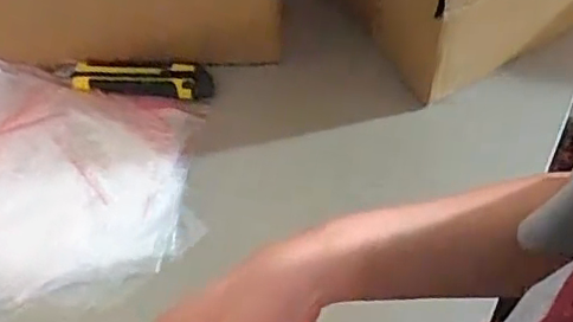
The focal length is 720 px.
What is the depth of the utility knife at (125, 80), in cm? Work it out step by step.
Opposite edges: (56, 75), (212, 75)
Actual size parallel to the image plane ≈ 15.7 cm
Apparent size = 212 − 56 = 156 px
Depth = focal length × actual size / apparent size = 720 × 15.7 / 156 = 72.5 cm
